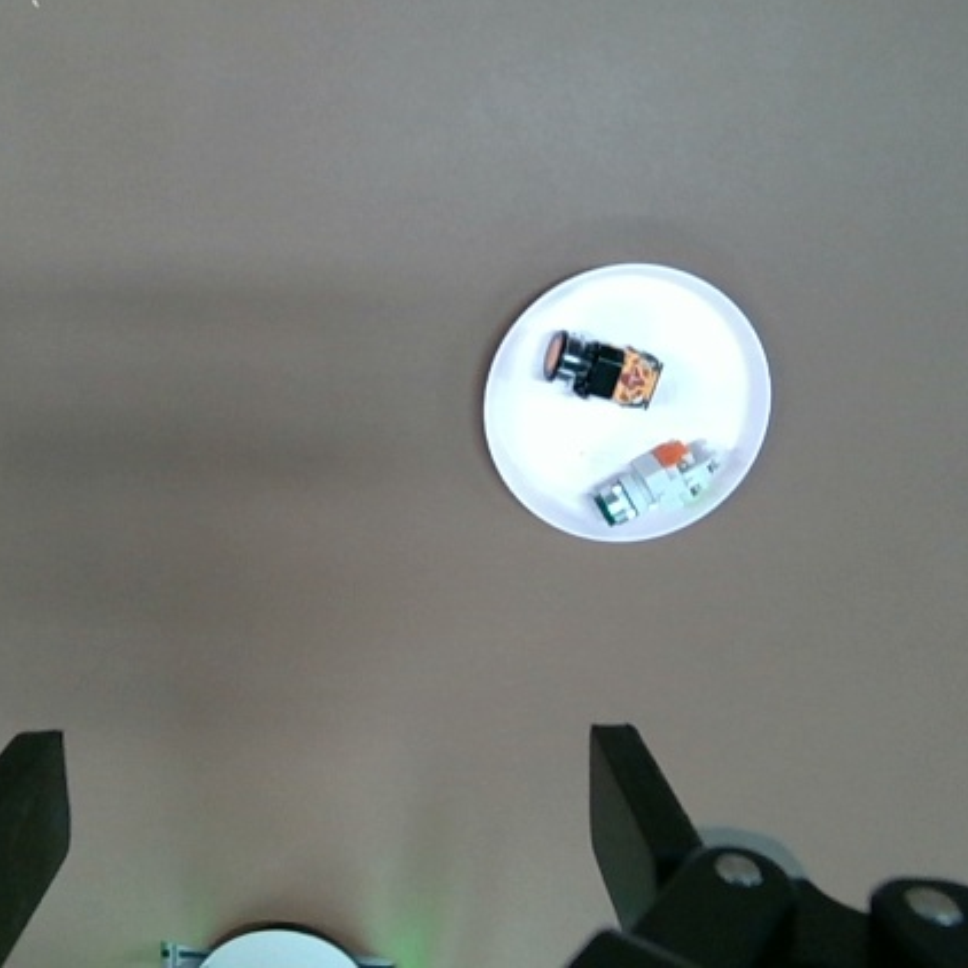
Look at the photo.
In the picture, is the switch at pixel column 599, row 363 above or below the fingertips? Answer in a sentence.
In the picture, the switch at pixel column 599, row 363 is above the fingertips.

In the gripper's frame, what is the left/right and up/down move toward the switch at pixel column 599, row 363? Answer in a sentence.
The in-plane displacement from the gripper axis to the switch at pixel column 599, row 363 amounts to 14.8 cm right and 5.0 cm up.

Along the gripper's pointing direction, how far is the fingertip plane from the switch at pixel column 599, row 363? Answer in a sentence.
Ignoring sideways offset, the switch at pixel column 599, row 363 is ahead of the fingertips along the gripper's pointing direction by 40.0 cm.

